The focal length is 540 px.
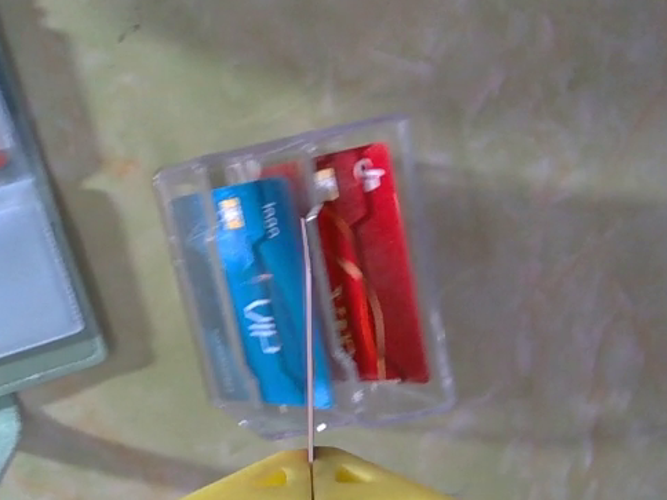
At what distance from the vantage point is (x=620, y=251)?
0.276 metres

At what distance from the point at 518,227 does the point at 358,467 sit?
0.663ft

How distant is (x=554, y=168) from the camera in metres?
0.261

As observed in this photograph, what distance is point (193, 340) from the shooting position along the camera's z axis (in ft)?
0.735

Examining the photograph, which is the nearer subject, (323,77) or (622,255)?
(323,77)

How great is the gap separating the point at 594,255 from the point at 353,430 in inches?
5.77

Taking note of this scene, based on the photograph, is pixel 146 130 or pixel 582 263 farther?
pixel 582 263

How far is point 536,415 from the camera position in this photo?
27.4cm

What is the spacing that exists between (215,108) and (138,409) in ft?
0.428

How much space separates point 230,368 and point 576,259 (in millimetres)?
175

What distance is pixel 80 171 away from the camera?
0.206 meters

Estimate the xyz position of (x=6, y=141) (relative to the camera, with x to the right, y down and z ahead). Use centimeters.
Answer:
(-12.0, -4.0, 18.9)

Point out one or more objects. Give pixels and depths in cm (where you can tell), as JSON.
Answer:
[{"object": "clear tray", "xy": [427, 387]}, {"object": "thin card", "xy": [309, 346], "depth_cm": 18.6}, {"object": "blue card", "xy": [262, 298], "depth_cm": 19.6}, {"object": "red card", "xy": [368, 270], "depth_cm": 18.7}]

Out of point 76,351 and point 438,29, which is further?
point 438,29

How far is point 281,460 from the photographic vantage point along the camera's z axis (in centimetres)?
8.3

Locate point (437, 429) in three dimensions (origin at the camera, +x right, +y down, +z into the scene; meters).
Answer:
(0.050, 0.086, 0.260)

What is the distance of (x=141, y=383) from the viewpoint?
0.220 metres

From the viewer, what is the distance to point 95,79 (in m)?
0.204
